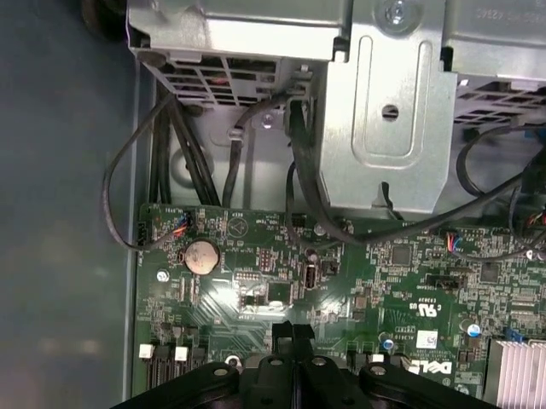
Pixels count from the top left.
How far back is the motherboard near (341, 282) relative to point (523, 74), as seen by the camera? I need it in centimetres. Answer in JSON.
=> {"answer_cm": 8.5}
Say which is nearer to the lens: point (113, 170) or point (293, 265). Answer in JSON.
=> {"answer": "point (113, 170)"}
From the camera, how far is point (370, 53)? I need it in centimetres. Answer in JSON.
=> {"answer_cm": 12.2}
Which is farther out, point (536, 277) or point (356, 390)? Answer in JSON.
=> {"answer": "point (536, 277)"}
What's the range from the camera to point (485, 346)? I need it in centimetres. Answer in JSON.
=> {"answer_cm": 21.6}
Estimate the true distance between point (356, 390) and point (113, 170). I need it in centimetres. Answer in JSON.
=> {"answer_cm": 14.4}
